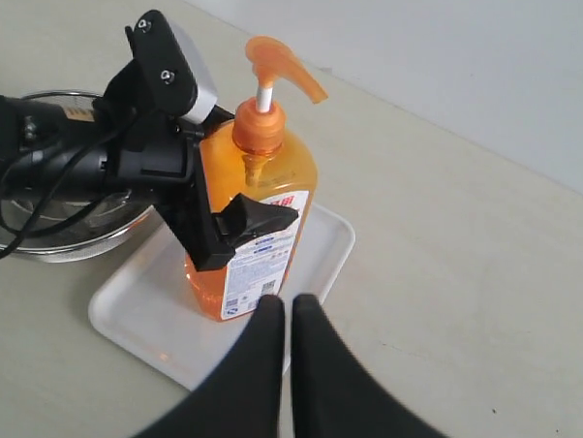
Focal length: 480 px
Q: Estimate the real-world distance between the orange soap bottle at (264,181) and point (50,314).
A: 26.9 cm
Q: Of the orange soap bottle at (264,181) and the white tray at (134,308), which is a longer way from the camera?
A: The white tray
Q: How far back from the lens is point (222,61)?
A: 76.3 cm
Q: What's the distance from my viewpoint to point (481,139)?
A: 72.6 cm
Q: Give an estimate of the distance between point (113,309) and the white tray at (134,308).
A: 1.9 cm
